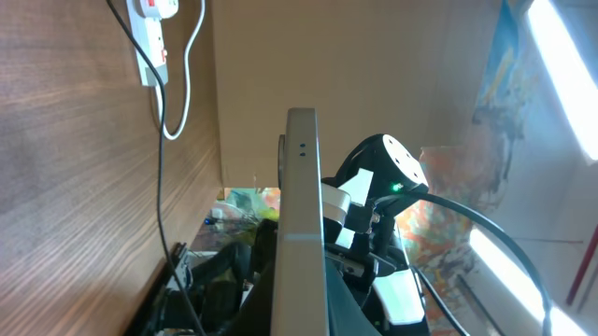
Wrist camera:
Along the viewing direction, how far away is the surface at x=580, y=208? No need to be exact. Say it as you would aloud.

two hundred thirty-two centimetres

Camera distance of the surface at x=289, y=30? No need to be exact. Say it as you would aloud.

eighty-two centimetres

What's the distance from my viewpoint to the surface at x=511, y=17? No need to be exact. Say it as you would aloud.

two hundred seventeen centimetres

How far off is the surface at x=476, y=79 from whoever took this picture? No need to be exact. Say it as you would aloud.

eighty-eight centimetres

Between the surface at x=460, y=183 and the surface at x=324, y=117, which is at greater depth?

the surface at x=460, y=183

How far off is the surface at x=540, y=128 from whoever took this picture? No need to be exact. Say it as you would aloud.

two hundred forty-nine centimetres

